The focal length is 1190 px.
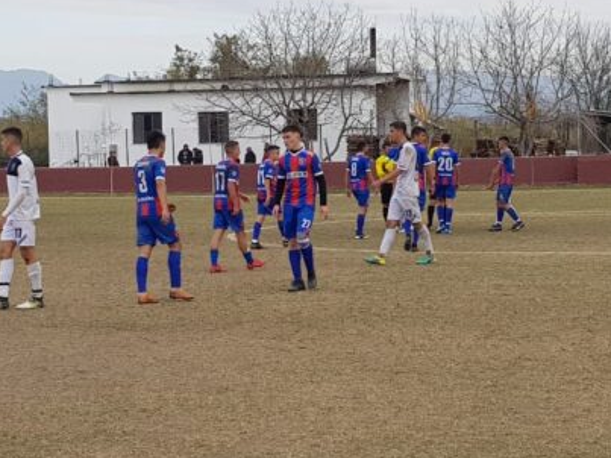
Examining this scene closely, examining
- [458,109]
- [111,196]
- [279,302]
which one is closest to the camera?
[279,302]

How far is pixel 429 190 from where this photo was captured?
20.1 m

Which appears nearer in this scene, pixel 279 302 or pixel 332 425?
pixel 332 425

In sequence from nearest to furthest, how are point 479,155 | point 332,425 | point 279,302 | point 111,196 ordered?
point 332,425 < point 279,302 < point 111,196 < point 479,155

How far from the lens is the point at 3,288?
42.1 ft

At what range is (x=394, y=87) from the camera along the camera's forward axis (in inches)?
2285

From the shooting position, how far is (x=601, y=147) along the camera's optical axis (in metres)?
60.9

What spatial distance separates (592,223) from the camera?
24200 millimetres

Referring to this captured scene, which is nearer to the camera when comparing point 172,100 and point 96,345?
point 96,345

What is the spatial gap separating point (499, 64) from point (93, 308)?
53.2 meters

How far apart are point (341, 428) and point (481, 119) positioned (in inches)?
2371

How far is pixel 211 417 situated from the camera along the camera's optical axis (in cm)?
749

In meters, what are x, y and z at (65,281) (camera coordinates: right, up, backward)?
(-3.11, -0.68, -15.55)

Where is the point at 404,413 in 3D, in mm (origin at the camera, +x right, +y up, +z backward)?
(618, -1154, -7452)

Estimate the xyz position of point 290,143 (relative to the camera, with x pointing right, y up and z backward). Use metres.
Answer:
(-0.17, 0.97, -13.38)

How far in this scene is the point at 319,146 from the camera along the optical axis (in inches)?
2248

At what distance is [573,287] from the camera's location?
13.4 metres

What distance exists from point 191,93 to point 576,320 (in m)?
48.4

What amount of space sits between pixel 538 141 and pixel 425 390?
53643 millimetres

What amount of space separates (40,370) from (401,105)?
170 feet

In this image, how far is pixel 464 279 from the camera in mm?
14404

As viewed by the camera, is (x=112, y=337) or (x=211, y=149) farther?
(x=211, y=149)

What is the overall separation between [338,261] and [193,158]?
114 ft
